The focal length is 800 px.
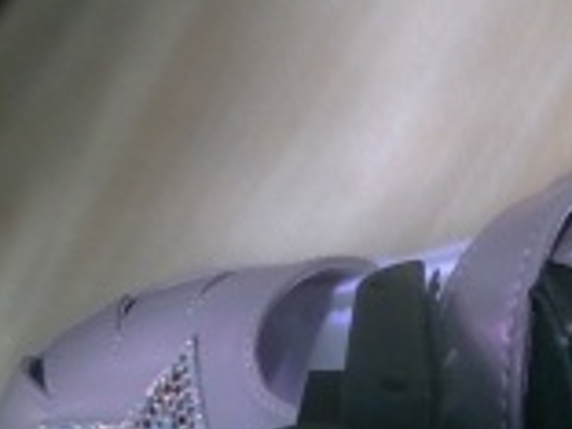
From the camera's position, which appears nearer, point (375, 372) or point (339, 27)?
point (375, 372)

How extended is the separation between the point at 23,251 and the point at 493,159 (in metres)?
0.112

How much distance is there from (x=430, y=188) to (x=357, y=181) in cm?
1.7

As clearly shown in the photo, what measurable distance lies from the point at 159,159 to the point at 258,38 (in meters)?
0.037

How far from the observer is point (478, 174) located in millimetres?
186

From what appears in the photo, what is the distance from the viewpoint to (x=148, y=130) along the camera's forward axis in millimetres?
198

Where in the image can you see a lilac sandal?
[489,390]

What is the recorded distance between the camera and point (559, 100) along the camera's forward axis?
186 mm

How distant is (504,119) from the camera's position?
0.615ft

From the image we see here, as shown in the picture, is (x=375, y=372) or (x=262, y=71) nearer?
(x=375, y=372)

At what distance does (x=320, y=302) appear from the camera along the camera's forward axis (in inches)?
5.66

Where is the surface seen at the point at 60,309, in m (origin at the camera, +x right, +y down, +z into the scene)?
(-0.052, 0.023, 0.194)

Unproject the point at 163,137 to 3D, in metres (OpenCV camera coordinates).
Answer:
(-0.028, -0.018, 0.197)

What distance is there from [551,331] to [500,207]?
0.096 meters

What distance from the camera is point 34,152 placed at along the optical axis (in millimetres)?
200

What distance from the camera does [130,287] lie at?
0.631ft

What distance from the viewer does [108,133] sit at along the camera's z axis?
0.199 m
